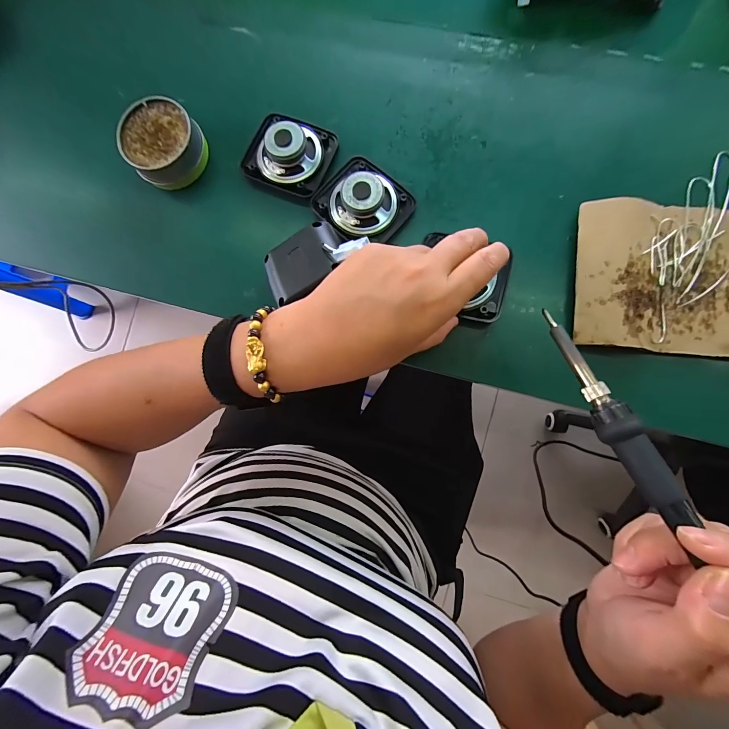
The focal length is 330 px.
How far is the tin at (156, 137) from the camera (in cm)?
28.9
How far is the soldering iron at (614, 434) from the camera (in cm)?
17.1
